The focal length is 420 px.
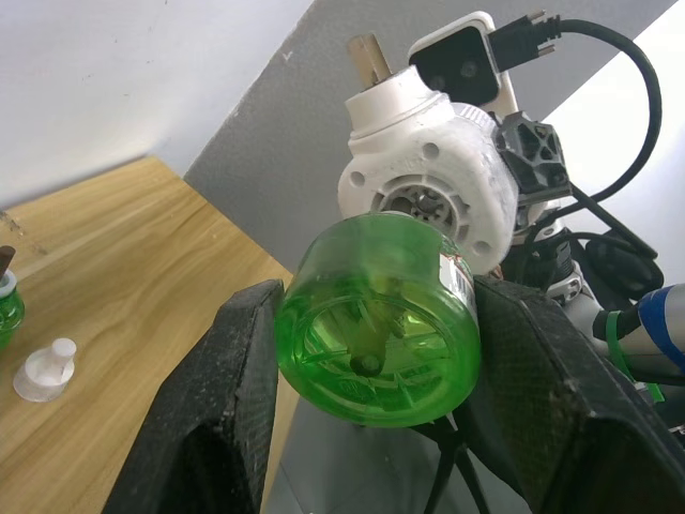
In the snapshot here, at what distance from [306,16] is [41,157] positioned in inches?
16.76

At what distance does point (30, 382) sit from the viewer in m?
0.243

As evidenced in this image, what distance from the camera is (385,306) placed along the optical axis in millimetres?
83

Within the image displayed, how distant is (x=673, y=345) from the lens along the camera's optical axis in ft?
0.889

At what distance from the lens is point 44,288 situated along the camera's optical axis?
30.1 centimetres

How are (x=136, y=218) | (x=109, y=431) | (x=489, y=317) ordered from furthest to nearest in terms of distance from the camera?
(x=136, y=218) → (x=109, y=431) → (x=489, y=317)

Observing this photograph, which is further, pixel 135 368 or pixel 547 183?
pixel 135 368

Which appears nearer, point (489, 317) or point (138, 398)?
point (489, 317)

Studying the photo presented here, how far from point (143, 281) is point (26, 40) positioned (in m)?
0.201

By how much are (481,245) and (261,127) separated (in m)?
0.600

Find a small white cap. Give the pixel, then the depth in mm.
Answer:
(44, 369), 247 mm

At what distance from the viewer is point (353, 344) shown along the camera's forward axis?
0.295 ft

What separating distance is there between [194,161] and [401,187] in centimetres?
62.6

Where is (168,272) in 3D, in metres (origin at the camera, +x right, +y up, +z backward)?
(-0.161, -0.019, -0.397)

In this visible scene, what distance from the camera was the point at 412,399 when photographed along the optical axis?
9.2cm

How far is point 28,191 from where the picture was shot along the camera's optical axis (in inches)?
12.94

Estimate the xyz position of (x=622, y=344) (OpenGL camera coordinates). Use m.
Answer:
(0.201, -0.066, -0.298)

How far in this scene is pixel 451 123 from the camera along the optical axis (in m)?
0.145
